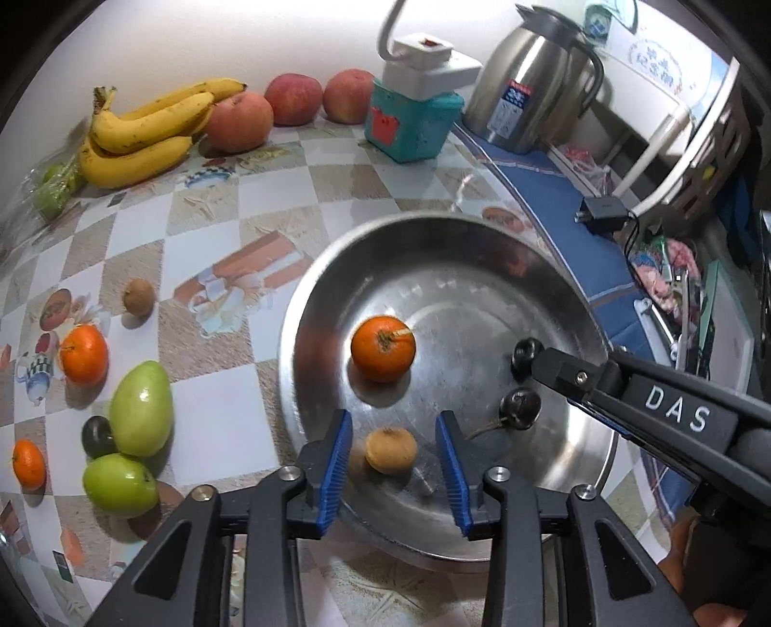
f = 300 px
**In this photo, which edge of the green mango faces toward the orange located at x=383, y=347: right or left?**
right

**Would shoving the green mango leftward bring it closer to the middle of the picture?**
no

